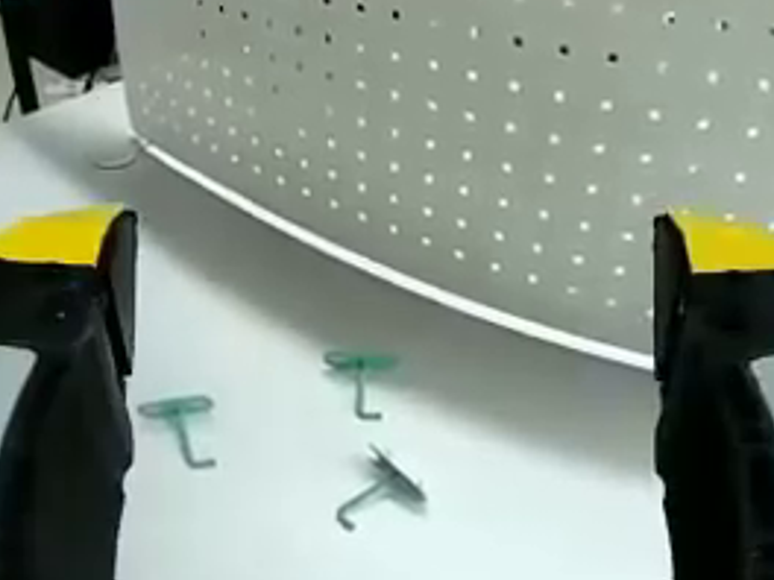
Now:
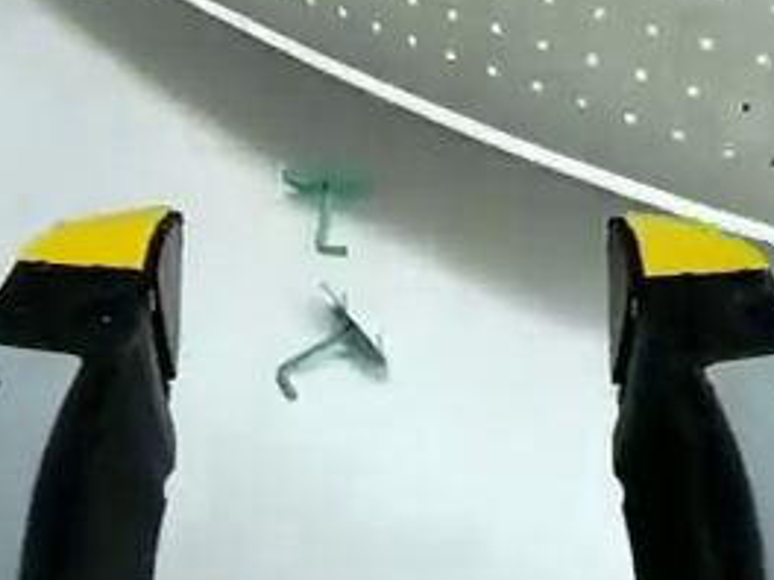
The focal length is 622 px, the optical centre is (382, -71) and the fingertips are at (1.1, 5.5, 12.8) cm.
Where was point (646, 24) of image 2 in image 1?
[639, 154]
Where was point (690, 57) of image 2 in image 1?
[678, 180]
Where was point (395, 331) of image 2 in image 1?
[434, 476]
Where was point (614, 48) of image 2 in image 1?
[611, 178]
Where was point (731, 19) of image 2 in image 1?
[713, 145]
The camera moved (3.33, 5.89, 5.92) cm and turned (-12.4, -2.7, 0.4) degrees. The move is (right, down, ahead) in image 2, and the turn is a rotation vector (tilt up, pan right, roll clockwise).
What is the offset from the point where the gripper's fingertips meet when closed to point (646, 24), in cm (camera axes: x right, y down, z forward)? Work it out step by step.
Same point in image 1: (639, 154)
Lens distortion: too large to triangulate
Depth ≈ 25.2 cm
Right of the camera ≈ 11.5 cm
Down from the camera ≈ 4.2 cm
Offset = (right, down, depth) − fingertips = (11.5, 4.2, 25.2) − (1.1, 5.5, 12.8) = (10.4, -1.3, 12.4) cm
Between the fingers? no
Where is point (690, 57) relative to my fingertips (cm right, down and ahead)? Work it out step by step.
Same point in image 1: (678, 180)
Lens distortion: too large to triangulate
Depth ≈ 24.3 cm
Right of the camera ≈ 13.4 cm
Down from the camera ≈ 5.6 cm
Offset = (right, down, depth) − fingertips = (13.4, 5.6, 24.3) − (1.1, 5.5, 12.8) = (12.3, 0.1, 11.5) cm
Between the fingers? no
